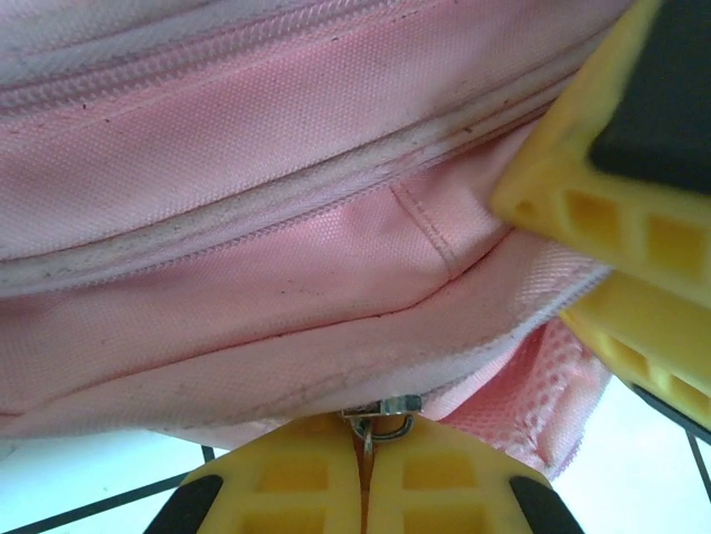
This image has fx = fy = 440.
1. Is the surface at x=593, y=471 more in the foreground than the surface at x=464, y=467? (yes/no)
No.
2. Tell me how far into the scene the surface at x=548, y=332 sits, measured from the camera. Reply in plain English.
Close to 4.8 inches.
3. So how far is the surface at x=98, y=422 from the surface at x=393, y=70? Reply in plain English.
The distance is about 3.2 inches.
4. How much distance separates the camera from the surface at x=99, y=175? Reply in plain English.
2.8 inches, roughly.
5. What distance is the surface at x=98, y=422 from the camera at? Reply in plain English.
About 3.1 inches.
6. What's the distance to the surface at x=393, y=70 from the camera position? Reply in plain English.
3.1 inches from the camera.
7. How far is the surface at x=528, y=71 from me, looking through this camera? Reply in plain English.
3.4 inches.
8. How far would I have to move to get from the surface at x=464, y=467 to the surface at x=593, y=471 in a straight line? Reply in plain English.
It comes to 6.1 inches.
